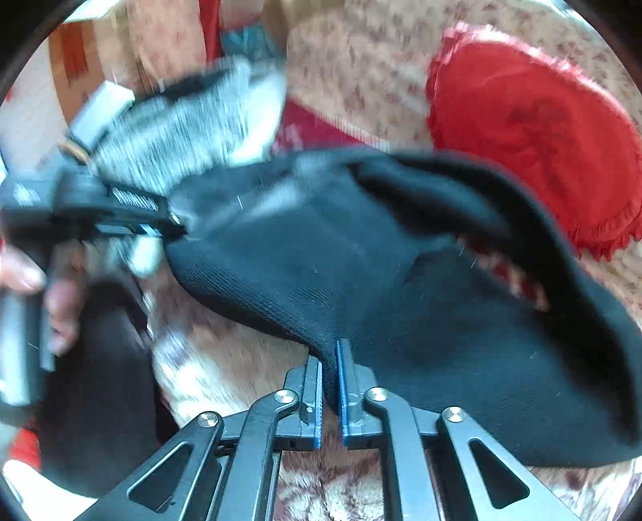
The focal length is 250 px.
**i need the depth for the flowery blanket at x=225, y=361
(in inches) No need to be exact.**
6 inches

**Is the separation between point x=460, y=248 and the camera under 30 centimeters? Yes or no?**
Yes

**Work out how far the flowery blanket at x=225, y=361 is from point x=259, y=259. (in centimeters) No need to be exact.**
7 centimeters

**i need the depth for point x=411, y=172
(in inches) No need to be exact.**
7 inches

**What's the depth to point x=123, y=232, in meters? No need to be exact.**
0.16 meters

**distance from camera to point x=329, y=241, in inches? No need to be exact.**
6 inches

